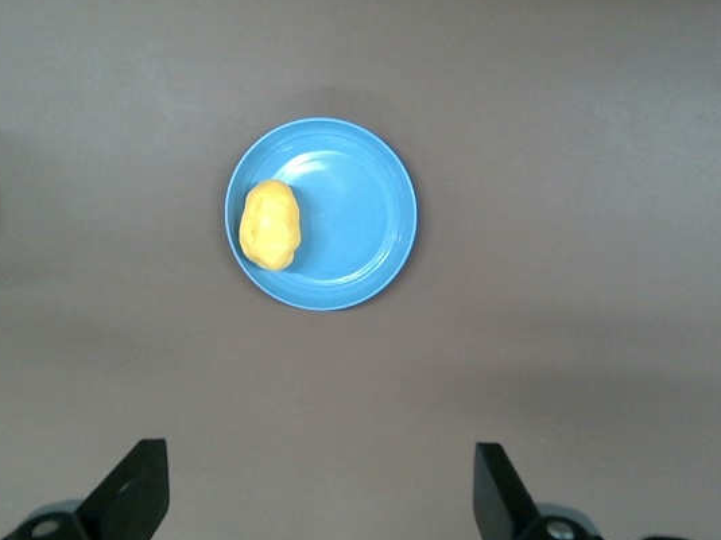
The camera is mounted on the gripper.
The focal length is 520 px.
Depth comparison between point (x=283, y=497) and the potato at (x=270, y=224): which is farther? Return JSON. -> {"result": "point (x=283, y=497)"}
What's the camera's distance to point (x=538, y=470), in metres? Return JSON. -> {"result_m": 0.597}
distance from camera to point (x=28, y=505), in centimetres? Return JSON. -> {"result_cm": 62.5}
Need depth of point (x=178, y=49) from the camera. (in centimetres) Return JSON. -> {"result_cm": 53.4}
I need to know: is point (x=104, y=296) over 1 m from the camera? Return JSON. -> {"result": false}
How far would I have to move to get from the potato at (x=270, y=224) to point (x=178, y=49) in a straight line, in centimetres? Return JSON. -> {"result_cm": 21.2}
